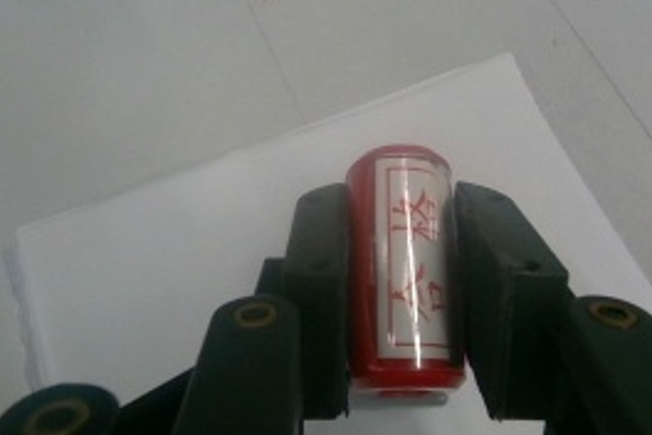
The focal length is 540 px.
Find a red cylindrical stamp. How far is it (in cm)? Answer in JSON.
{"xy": [406, 329], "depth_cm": 8.9}
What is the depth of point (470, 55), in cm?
16.6
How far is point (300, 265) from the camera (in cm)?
7.9
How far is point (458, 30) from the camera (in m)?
0.169
